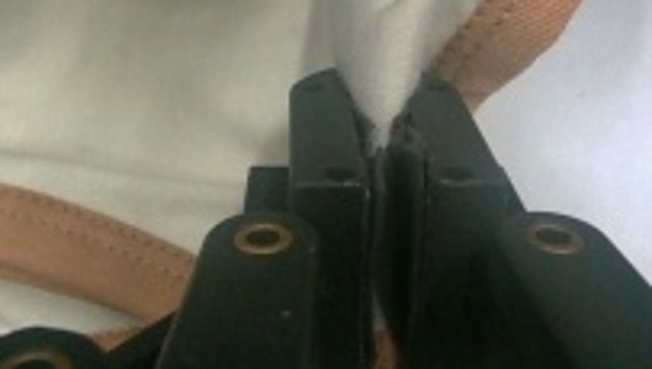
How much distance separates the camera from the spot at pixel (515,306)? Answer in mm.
roughly 69 mm
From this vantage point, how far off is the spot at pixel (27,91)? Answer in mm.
roughly 117 mm
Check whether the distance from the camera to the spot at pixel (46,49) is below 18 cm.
yes
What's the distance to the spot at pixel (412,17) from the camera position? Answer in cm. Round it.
roughly 10 cm
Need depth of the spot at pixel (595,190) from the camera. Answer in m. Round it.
roughly 0.11 m
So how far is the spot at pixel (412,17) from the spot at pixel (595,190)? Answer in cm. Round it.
roughly 4 cm
